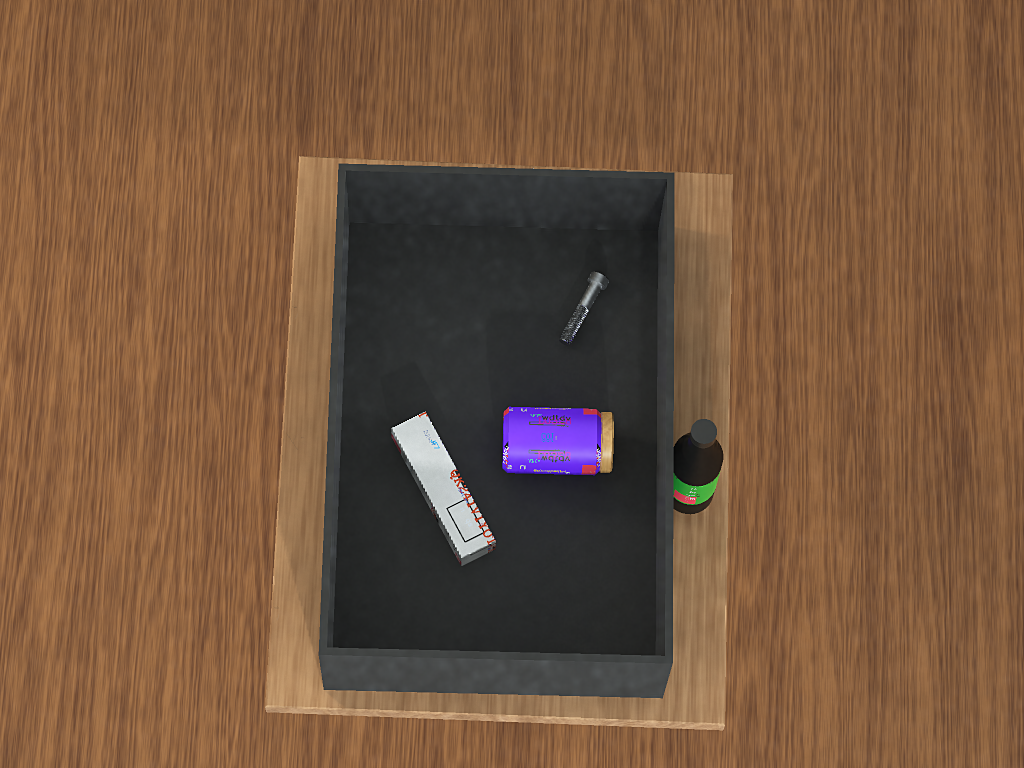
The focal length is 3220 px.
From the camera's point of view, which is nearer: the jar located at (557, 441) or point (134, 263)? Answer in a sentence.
The jar located at (557, 441) is nearer.
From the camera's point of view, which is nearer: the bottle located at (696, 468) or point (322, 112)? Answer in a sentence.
The bottle located at (696, 468) is nearer.
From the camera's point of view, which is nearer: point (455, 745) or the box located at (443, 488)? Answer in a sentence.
The box located at (443, 488) is nearer.
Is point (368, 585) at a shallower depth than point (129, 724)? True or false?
true
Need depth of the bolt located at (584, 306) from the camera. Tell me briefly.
Somewhere near 393 cm.
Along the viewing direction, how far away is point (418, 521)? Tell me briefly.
Close to 385 cm.
